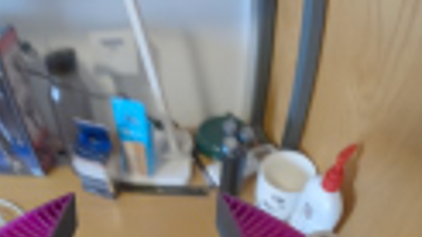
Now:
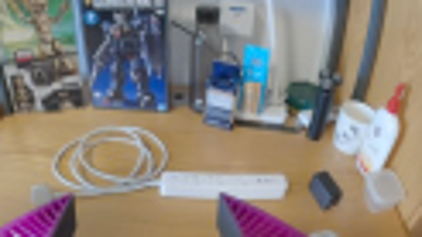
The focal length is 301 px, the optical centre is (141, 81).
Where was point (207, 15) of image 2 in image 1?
[59, 65]
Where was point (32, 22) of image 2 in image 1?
out of view
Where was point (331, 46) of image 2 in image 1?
[255, 67]
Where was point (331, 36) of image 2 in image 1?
[254, 54]
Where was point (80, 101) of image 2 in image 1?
out of view
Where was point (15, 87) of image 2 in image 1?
out of view
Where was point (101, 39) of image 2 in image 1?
out of view
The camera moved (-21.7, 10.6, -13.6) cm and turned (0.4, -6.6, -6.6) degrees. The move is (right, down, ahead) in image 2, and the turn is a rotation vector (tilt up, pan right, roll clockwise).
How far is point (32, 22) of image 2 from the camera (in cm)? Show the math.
Same point in image 1: out of view, so can't triangulate
Depth by eye ≈ 66.5 cm
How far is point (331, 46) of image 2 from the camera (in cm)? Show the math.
Same point in image 1: (255, 67)
Lens distortion: too large to triangulate
Depth by eye ≈ 72.0 cm
